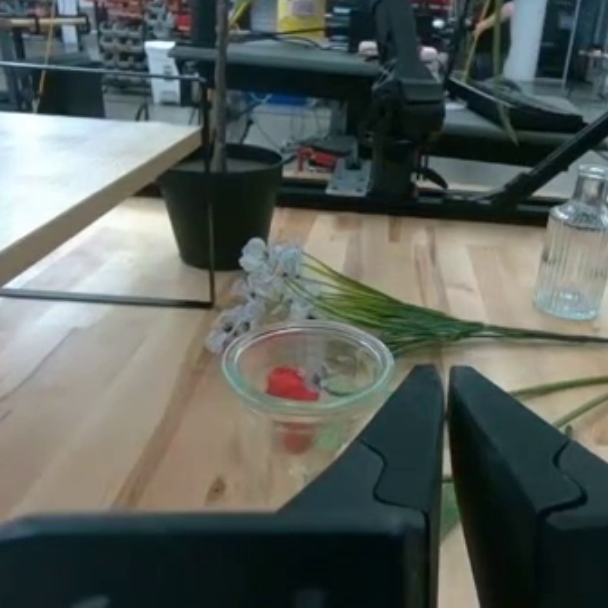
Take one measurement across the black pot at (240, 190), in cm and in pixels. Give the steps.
Actual size: about 9.4 cm
Edges: (166, 207), (273, 207)
Apparent size = 273 - 166 = 107 px
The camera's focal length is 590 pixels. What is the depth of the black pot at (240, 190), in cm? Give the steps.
Distance = focal length * actual size / apparent size = 590 * 9.4 / 107 = 51.8 cm
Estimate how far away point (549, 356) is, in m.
0.445
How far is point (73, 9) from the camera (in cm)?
324.8
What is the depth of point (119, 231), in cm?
59.5
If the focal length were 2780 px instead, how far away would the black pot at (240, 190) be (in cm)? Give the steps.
Distance = focal length * actual size / apparent size = 2780 * 9.4 / 107 = 244.2 cm
